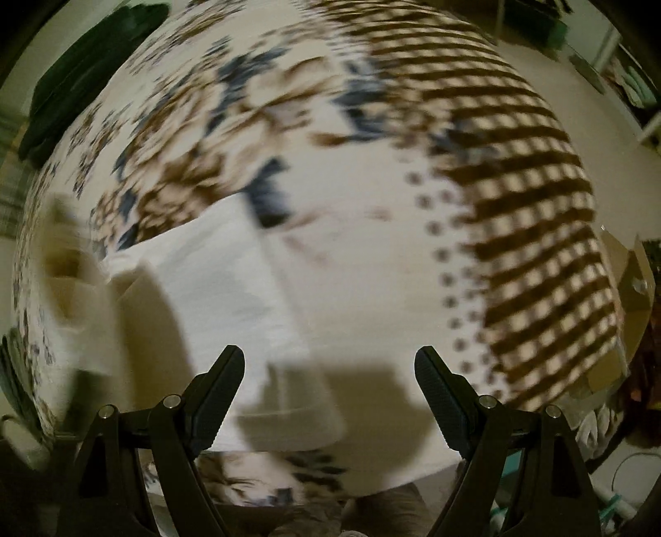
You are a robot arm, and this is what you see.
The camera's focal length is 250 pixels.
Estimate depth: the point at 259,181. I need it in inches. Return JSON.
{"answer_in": 8.5}
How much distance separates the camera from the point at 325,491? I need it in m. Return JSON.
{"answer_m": 0.204}
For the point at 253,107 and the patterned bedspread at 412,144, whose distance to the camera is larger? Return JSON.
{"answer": "point at 253,107"}
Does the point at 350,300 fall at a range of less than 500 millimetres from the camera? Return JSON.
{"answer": true}
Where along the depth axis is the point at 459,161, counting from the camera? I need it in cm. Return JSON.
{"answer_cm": 19.1}
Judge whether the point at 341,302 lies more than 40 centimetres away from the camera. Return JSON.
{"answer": false}
